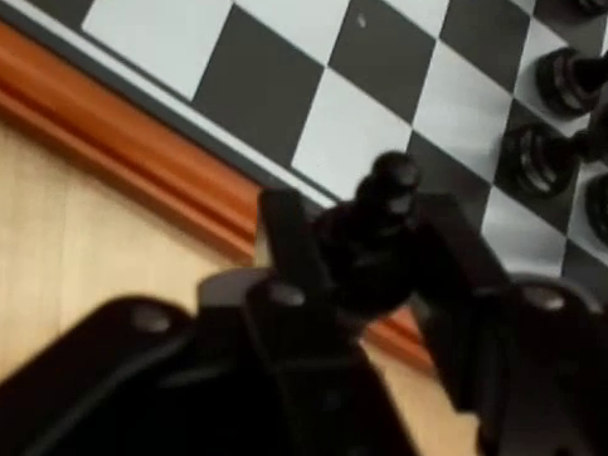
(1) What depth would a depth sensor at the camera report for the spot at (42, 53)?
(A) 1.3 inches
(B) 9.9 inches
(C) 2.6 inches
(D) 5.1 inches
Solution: B
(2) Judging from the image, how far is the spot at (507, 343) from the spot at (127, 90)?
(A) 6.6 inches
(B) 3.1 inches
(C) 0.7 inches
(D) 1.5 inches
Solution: A
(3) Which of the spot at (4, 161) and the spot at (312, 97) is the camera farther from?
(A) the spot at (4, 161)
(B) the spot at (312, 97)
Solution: B
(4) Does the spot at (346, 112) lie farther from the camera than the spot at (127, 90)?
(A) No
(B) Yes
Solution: B
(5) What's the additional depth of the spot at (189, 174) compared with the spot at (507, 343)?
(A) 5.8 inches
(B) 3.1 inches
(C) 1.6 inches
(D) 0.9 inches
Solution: A
